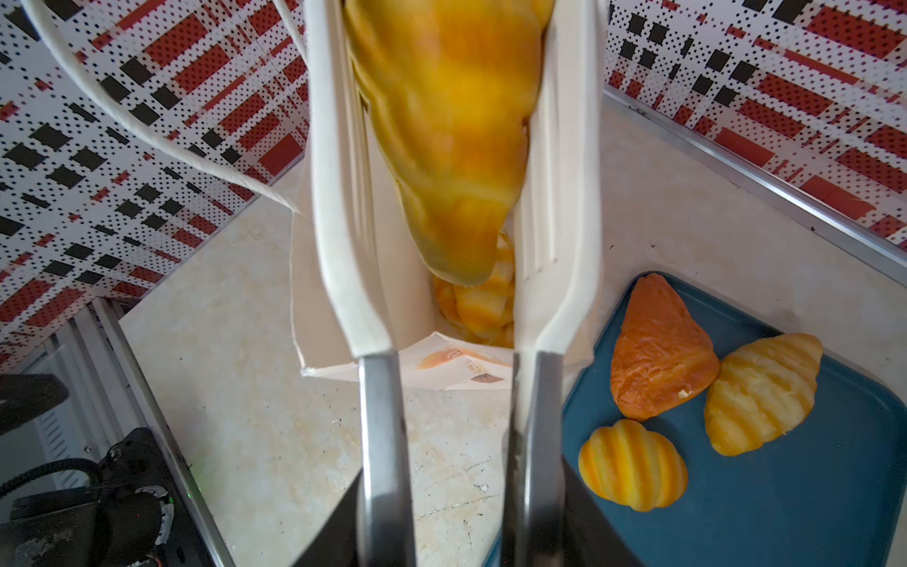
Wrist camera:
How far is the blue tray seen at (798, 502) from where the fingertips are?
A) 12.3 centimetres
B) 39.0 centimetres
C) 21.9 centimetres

B) 39.0 centimetres

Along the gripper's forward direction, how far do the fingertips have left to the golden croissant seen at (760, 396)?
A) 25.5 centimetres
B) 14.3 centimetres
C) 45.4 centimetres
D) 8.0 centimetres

B) 14.3 centimetres

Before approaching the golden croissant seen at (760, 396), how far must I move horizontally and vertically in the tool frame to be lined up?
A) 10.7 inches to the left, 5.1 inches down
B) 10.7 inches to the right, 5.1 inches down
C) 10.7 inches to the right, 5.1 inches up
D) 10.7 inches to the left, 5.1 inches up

B) 10.7 inches to the right, 5.1 inches down

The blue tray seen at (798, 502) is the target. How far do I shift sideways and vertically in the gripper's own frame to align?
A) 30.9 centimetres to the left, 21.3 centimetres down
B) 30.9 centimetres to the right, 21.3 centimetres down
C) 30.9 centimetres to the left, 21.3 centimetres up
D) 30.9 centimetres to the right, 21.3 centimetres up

B) 30.9 centimetres to the right, 21.3 centimetres down

